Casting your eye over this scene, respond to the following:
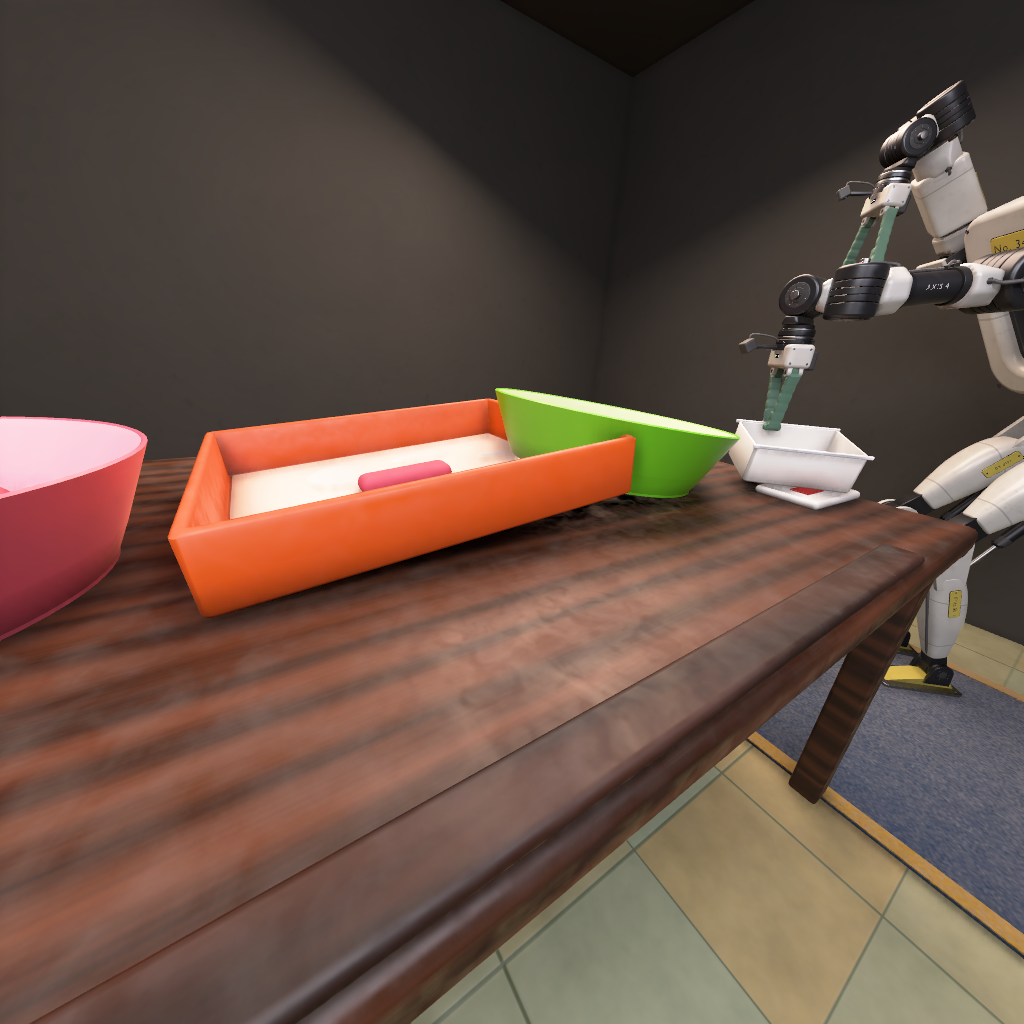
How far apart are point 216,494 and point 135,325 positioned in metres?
1.824

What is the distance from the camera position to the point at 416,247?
2.172 m

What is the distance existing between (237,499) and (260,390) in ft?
5.697

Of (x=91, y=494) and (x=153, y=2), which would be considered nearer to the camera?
(x=91, y=494)

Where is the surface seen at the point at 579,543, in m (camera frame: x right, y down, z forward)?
(0.095, 0.045, 0.569)

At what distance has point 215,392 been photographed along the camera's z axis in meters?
1.920

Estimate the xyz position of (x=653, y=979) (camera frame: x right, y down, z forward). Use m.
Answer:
(0.233, 0.770, 0.663)

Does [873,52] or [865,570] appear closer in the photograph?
[865,570]

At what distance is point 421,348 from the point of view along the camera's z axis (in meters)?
2.367

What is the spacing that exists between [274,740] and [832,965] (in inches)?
40.71

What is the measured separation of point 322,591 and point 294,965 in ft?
1.003

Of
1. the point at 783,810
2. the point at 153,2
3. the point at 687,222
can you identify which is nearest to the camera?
the point at 783,810

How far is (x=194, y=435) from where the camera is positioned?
1.933 metres

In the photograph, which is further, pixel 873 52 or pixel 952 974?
pixel 873 52

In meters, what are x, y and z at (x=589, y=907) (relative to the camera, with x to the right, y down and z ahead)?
(0.143, 0.732, 0.745)

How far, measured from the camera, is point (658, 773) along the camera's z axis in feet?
0.865

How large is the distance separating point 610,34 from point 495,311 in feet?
4.937

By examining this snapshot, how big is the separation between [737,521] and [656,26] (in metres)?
2.947

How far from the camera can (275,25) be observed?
1.625 metres

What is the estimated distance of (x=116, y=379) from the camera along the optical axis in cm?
172.4

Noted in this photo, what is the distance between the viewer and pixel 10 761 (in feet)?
0.807

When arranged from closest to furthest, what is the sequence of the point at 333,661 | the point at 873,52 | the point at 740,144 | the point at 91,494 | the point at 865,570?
the point at 333,661 < the point at 91,494 < the point at 865,570 < the point at 873,52 < the point at 740,144

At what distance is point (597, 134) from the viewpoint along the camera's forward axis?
250.0 centimetres
